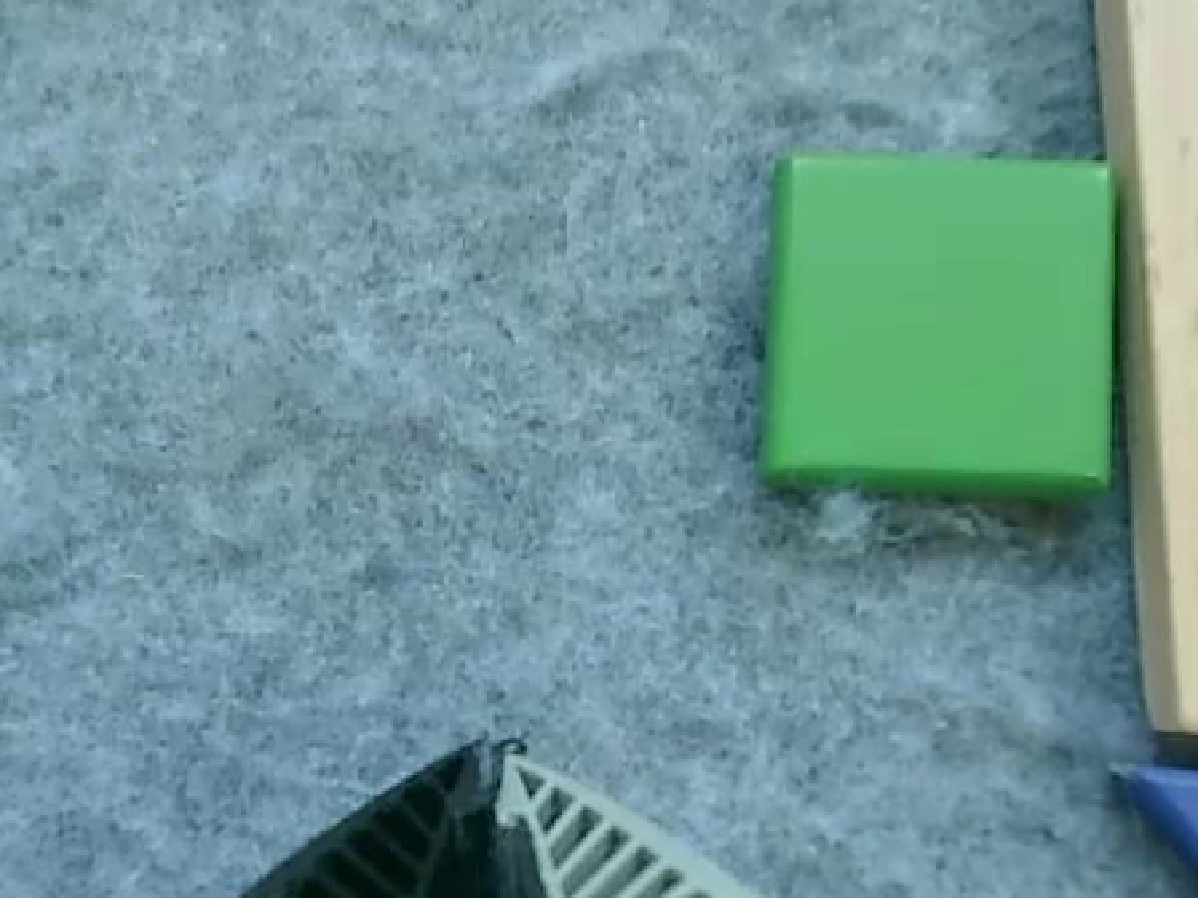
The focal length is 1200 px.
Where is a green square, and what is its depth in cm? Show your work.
Position in the image: (939, 359)
Edges: (769, 321), (1111, 331)
Apparent size = √((1111 - 769)² + (331 - 321)²) = 342 px
Actual size ≈ 3.4 cm
Depth = focal length × actual size / apparent size = 1200 × 3.4 / 342 = 11.9 cm
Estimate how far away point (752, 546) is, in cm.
13.1
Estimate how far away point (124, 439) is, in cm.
13.8
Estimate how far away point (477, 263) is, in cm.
13.6
